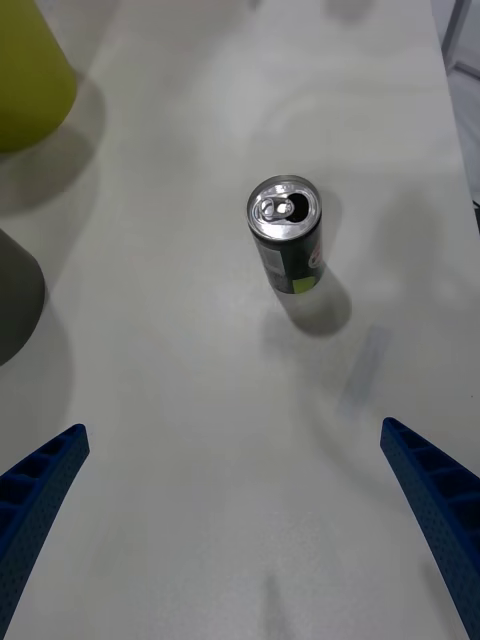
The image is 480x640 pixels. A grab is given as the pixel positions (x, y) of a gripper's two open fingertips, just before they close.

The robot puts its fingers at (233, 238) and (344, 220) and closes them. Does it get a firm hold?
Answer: Yes

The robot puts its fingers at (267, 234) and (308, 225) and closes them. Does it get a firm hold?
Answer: No

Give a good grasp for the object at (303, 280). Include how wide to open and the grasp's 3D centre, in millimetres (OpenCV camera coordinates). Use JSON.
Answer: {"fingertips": [[240, 239], [335, 219]], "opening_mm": 72, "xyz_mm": [37, -69, 296]}

